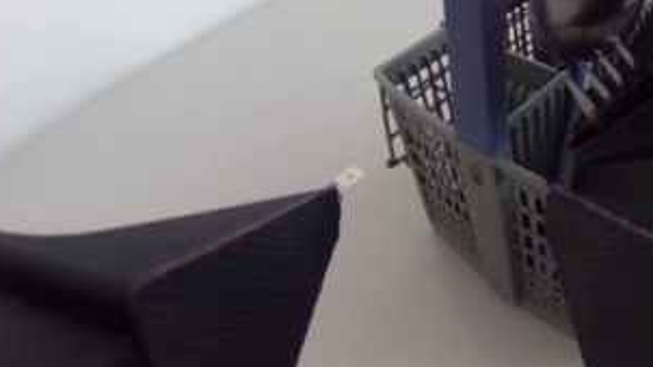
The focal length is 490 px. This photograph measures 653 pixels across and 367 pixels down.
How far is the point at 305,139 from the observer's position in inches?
15.91

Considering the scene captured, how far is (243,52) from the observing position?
553 millimetres

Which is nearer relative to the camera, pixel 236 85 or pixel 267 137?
pixel 267 137

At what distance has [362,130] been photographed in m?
0.39

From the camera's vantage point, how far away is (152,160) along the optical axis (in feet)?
1.50

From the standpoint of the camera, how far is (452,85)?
15.9cm

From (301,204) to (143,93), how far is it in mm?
524

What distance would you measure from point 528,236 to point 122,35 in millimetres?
573

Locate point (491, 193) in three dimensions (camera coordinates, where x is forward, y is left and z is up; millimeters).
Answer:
(178, -62, -5)

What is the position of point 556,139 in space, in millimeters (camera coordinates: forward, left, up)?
(194, -99, 17)

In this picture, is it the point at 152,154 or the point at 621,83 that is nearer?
the point at 621,83

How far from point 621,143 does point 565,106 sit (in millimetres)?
76

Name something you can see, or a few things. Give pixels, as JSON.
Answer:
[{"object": "grey plastic lattice basket", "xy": [455, 182]}]

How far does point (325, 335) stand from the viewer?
273 mm

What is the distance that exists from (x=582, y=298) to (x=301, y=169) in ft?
0.99

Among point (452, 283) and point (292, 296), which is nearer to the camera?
point (292, 296)

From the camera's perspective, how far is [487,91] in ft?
0.48

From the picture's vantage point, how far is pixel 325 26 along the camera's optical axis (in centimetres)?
53.5
